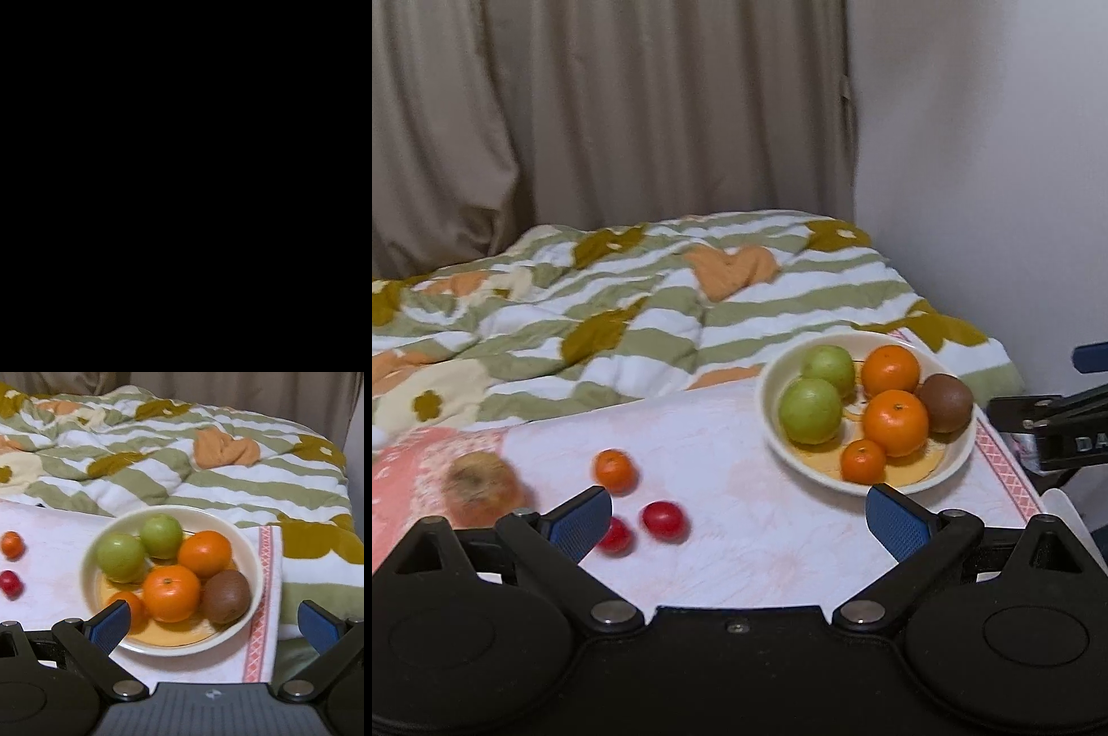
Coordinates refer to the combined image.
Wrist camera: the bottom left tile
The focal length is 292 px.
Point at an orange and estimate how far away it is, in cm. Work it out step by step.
Location: (171, 592)
Endpoints: (141, 594), (200, 594)
Span in pixels = 200 − 141 = 59 px
Physical span ≈ 5.7 cm
Depth = focal length × physical span ÷ span in pixels = 292 × 5.7 ÷ 59 = 28.2 cm
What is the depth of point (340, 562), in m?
0.48
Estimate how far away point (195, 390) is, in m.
1.33
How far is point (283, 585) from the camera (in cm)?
48.5
